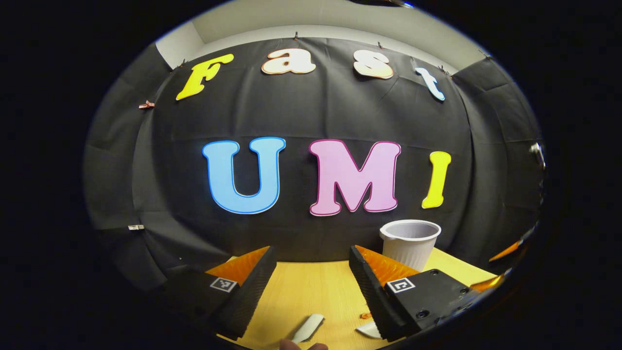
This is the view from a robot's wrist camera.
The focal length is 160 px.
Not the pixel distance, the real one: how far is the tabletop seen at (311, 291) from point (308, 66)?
About 0.976 m
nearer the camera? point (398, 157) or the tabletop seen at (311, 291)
The tabletop seen at (311, 291)
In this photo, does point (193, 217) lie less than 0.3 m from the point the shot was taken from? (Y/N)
N
